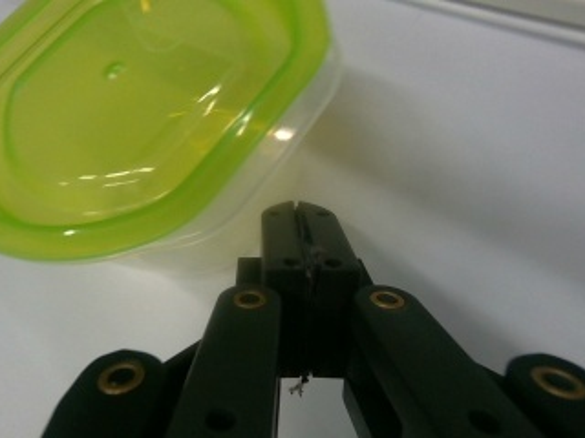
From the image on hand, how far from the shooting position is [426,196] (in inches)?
5.18

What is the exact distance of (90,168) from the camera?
143 millimetres

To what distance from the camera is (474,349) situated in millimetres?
110

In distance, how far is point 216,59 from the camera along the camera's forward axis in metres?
0.158

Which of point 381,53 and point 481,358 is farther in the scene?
point 381,53

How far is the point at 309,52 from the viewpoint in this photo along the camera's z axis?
151 mm

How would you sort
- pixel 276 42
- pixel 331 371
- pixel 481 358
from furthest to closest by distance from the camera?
pixel 276 42
pixel 481 358
pixel 331 371

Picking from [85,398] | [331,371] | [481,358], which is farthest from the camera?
[481,358]

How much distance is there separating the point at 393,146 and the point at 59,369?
0.453ft

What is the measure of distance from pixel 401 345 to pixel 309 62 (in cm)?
11.5

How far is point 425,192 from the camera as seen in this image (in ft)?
0.433

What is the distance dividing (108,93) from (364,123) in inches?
4.15

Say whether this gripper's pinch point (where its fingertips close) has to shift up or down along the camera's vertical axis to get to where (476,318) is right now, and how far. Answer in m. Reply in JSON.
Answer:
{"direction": "down", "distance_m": 0.019}

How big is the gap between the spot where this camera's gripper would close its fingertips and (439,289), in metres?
0.046

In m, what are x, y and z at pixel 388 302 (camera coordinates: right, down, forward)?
(0.017, 0.015, 0.075)

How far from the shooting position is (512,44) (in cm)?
15.1

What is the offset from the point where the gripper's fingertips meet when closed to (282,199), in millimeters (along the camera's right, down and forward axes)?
(-1, -15, 13)

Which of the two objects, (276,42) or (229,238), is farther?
(276,42)

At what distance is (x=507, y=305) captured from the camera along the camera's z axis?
0.113 meters

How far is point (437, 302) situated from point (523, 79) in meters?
0.085

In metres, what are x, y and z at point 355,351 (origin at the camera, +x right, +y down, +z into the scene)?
(0.012, 0.025, 0.076)

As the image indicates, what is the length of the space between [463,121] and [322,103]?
1.92 inches

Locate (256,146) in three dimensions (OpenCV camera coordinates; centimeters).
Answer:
(-1.2, -2.3, 12.5)

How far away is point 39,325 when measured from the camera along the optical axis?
0.135 metres

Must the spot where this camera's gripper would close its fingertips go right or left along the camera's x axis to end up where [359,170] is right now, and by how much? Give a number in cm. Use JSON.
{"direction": "right", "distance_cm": 2.5}

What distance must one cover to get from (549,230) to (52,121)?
18.5 cm
